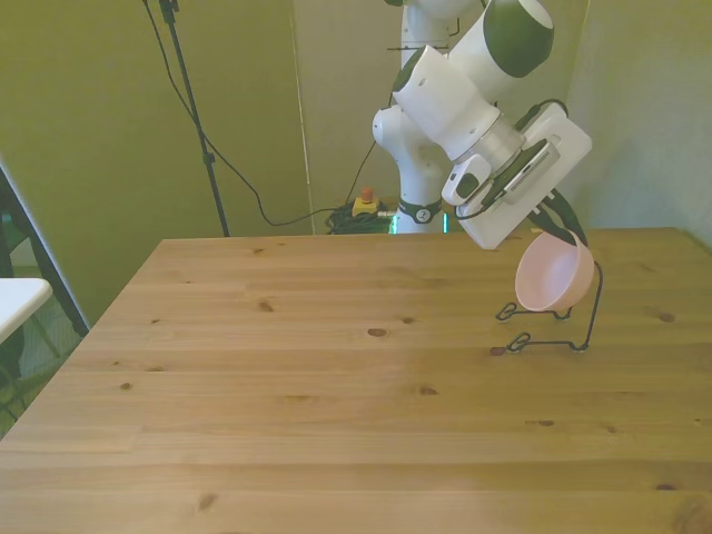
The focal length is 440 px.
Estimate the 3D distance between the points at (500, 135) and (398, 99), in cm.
13.6
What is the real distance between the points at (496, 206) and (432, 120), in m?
0.14
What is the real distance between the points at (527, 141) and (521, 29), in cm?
13.2
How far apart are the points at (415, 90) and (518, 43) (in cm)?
13.2
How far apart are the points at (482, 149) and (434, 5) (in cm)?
32.3
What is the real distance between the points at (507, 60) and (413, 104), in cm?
12.6
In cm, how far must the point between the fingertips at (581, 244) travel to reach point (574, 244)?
1.9
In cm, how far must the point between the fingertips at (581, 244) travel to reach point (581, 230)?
2.5
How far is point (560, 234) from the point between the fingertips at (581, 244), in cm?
4.1
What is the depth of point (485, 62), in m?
0.56
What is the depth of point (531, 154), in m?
0.58
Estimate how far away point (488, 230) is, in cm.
60.0
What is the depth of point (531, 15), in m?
0.52
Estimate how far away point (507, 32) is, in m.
0.52
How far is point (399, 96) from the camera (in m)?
0.56
